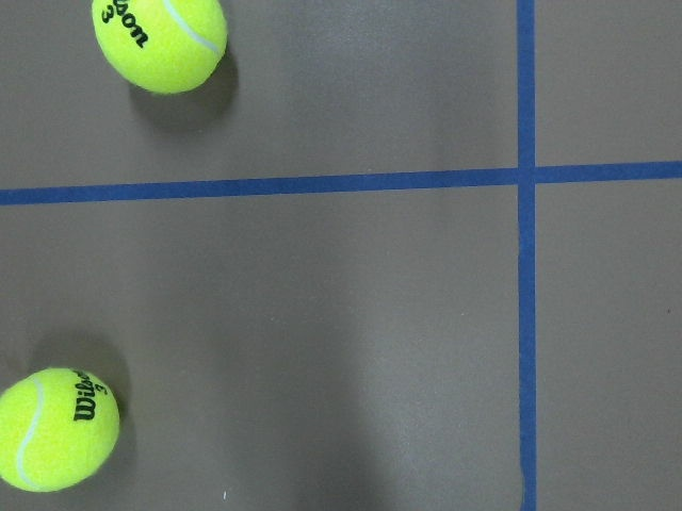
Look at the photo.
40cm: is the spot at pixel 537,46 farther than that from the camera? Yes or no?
No

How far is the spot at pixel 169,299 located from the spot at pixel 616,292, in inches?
Roughly 10.9in

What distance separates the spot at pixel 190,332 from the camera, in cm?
Roughly 31.6cm

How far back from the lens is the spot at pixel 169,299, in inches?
Roughly 12.4in

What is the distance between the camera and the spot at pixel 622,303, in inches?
Roughly 11.7in

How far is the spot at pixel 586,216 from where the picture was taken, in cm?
Roughly 29.5cm

